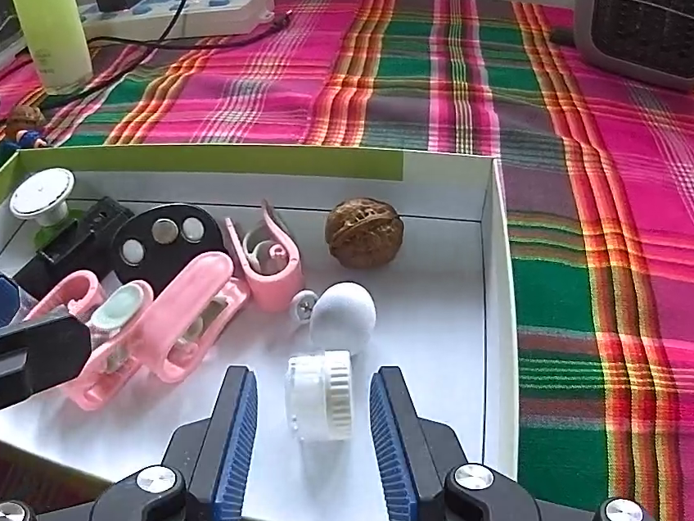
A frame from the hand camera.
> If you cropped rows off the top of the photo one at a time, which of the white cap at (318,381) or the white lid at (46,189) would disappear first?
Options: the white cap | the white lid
the white lid
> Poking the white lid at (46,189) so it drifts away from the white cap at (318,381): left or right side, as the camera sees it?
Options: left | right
right
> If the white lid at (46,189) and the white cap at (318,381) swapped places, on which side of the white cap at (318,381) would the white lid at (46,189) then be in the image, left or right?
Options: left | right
right
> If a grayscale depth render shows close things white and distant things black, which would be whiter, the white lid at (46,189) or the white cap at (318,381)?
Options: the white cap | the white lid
the white cap
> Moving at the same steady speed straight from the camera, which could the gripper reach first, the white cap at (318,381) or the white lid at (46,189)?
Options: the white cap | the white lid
the white cap
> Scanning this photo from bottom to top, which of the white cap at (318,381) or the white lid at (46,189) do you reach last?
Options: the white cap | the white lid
the white lid
